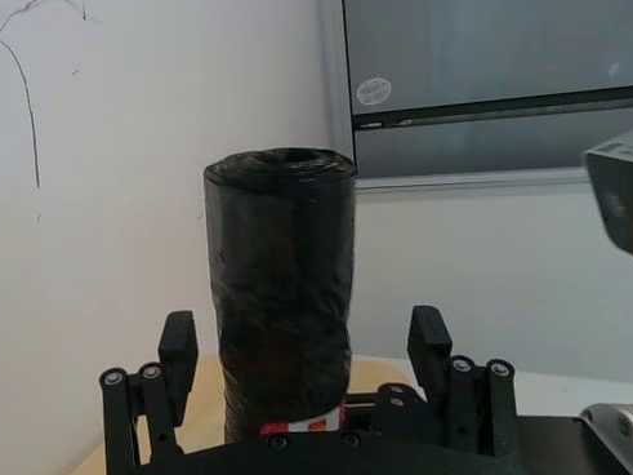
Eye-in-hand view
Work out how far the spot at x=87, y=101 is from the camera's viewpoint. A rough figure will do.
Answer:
approx. 42 cm
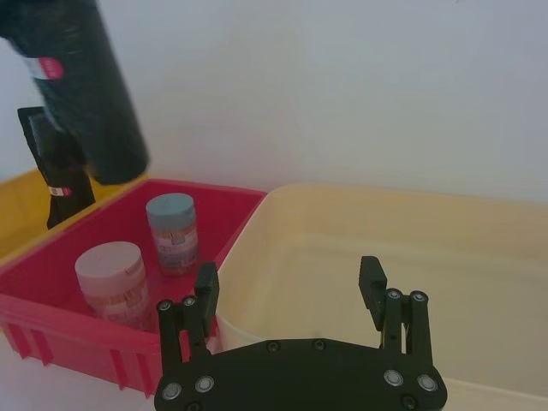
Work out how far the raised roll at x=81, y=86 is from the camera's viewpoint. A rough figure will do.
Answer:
approx. 17 cm
